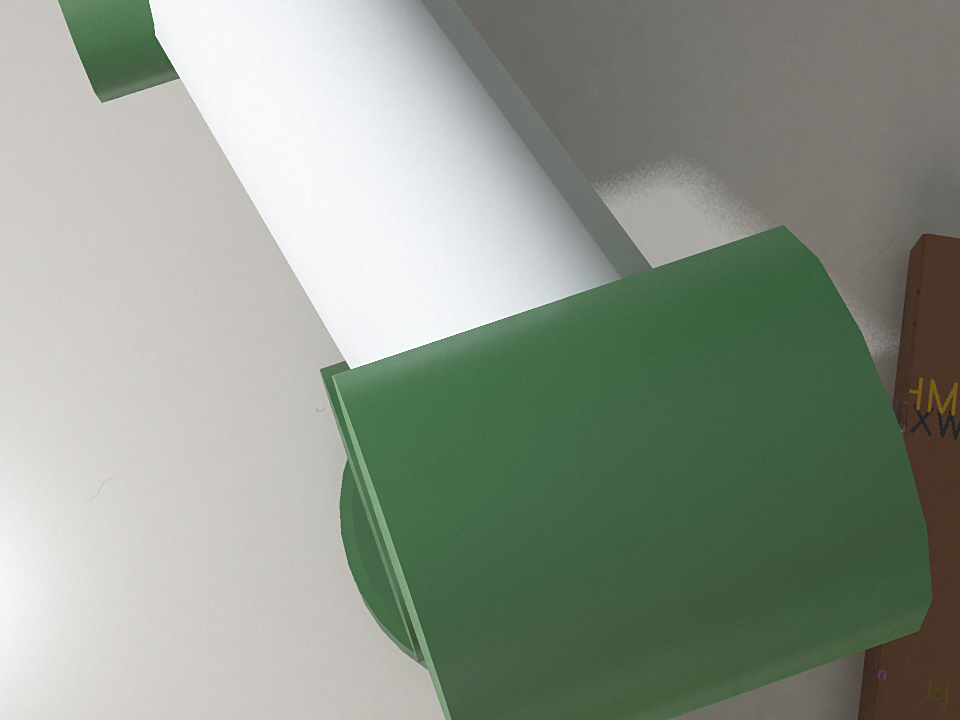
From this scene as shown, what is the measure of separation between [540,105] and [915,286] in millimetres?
137

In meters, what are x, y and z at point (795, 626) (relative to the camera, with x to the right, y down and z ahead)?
(0.056, 0.047, 0.361)

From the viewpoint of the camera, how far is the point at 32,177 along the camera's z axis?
0.669 m

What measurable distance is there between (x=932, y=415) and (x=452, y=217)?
0.283 m

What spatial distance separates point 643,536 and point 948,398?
31.1cm

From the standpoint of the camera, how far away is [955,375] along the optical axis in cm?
63.6

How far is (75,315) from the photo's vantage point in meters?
0.658

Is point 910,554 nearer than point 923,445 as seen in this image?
Yes

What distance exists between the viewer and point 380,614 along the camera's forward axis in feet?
1.980

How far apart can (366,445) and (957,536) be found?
31.9 centimetres

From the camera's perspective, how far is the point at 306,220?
0.419 meters

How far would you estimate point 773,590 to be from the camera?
13.93 inches

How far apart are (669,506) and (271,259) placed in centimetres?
33.7

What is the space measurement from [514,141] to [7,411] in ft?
0.966

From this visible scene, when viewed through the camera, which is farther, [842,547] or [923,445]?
[923,445]

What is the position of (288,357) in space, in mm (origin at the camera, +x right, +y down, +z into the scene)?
(-62, -1, 656)

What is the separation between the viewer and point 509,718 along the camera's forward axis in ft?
1.164

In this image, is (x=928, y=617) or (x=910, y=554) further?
(x=928, y=617)

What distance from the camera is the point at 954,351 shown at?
638 mm

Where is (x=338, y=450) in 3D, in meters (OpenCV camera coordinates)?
(-0.045, 0.029, 0.648)

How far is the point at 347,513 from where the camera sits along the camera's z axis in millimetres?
610
